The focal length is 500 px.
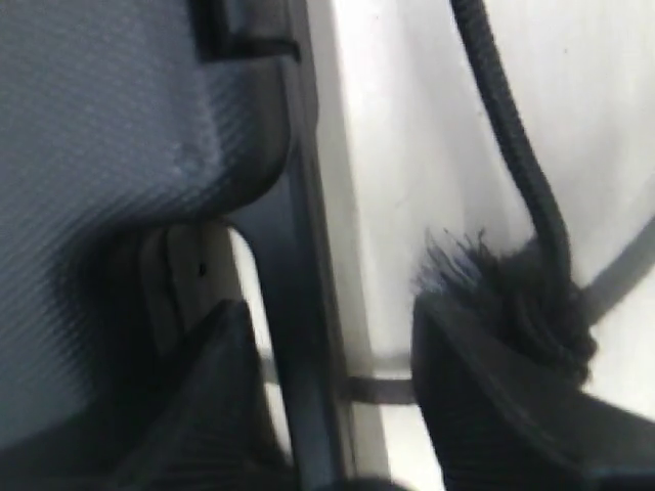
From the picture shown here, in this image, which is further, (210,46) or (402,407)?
(402,407)

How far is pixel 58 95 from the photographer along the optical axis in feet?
0.254

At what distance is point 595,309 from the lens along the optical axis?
129 mm

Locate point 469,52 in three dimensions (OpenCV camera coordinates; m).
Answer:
(0.032, -0.038, 0.112)

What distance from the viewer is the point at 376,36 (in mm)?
116

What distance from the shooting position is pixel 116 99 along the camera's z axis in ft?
0.251

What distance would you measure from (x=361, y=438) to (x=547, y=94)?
4.49 inches

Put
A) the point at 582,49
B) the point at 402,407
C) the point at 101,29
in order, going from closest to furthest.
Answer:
the point at 101,29 < the point at 582,49 < the point at 402,407

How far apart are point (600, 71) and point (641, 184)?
2.8 cm

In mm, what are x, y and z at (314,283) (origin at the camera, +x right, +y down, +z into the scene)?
(-2, 13, 105)

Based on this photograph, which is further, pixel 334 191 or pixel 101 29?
pixel 334 191

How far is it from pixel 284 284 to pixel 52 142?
0.049 meters

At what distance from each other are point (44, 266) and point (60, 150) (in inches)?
0.82

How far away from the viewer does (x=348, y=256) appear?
5.42 inches

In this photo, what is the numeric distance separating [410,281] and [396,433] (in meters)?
0.053

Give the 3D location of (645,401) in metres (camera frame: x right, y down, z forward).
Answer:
(0.085, 0.047, 0.135)

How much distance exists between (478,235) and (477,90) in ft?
0.118

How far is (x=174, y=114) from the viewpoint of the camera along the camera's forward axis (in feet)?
0.249

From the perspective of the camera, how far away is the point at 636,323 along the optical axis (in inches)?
5.03

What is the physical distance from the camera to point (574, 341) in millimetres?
129

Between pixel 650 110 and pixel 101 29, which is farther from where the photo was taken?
pixel 650 110

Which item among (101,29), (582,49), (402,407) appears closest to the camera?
(101,29)

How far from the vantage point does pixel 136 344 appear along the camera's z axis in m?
0.101
